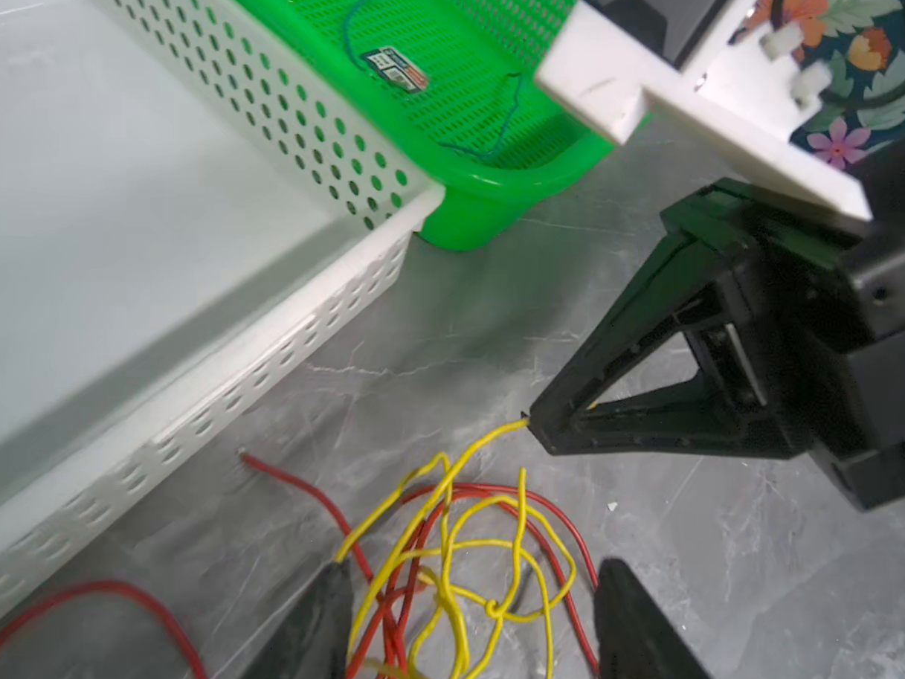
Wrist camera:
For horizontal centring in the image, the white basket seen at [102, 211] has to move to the right.
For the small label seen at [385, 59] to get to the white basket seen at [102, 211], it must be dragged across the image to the left.
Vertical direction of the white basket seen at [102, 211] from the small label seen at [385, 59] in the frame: down
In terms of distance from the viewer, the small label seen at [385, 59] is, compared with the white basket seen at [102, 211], farther.
